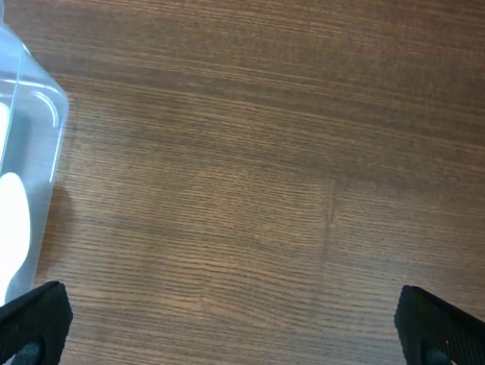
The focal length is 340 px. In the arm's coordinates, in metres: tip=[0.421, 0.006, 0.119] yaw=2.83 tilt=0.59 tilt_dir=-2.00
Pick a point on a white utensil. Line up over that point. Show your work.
White utensil: at (9, 228)
Where the gripper would land: (216, 260)
Error right in the image ≈ -0.123 m
Error up in the image ≈ 0.019 m
Image right, in the arm's axes = (cos(yaw), sin(yaw)) = (cos(2.83), sin(2.83)) = (-0.952, 0.307)
Image up, in the arm's axes = (-sin(yaw), cos(yaw)) = (-0.307, -0.952)
Move = error right × image right + error up × image up = -0.123 × (-0.952, 0.307) + 0.019 × (-0.307, -0.952) = (0.111, -0.056) m
Target = tip + move = (0.421, 0.006) + (0.111, -0.056) = (0.532, -0.050) m
Distance to move = √(0.111² + (-0.056)²) = 0.124 m
Lined up before moving (within 0.02 m)? 0.124 ≥ 0.02, so no
